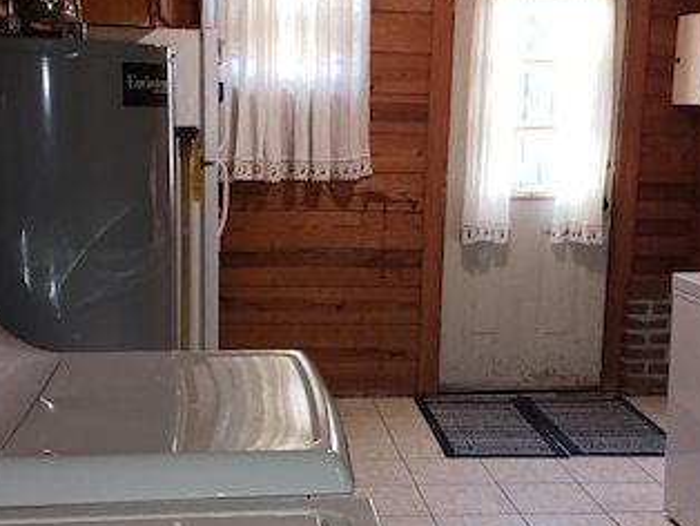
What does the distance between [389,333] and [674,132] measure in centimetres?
154

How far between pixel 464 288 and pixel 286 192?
927mm

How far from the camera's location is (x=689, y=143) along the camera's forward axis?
474cm

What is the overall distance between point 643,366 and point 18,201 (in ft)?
11.6

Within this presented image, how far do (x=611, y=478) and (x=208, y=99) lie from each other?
6.48ft

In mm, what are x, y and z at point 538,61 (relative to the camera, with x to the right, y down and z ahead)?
(823, -880, 4681)

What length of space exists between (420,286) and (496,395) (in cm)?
64

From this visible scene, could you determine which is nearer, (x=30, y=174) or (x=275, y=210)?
(x=30, y=174)

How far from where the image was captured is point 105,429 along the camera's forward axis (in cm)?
134

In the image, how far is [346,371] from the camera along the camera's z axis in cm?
475

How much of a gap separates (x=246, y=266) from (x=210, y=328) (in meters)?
1.14

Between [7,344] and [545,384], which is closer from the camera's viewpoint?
[7,344]

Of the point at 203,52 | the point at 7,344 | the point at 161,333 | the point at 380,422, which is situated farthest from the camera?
the point at 380,422

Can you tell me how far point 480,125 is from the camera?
4.63 meters

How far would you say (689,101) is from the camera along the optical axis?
4460 mm

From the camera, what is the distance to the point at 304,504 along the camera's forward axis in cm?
118

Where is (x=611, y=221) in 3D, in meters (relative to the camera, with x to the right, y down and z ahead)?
(1.18, -0.18, 4.79)

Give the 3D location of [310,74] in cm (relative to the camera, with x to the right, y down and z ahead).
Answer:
(-16, -78, 443)

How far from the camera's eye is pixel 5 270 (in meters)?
2.02

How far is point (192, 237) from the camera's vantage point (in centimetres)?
339

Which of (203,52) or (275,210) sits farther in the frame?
(275,210)

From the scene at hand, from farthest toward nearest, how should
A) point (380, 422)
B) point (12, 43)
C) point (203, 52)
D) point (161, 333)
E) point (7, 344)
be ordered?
point (380, 422) > point (203, 52) > point (161, 333) > point (12, 43) > point (7, 344)

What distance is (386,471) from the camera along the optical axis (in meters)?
3.86
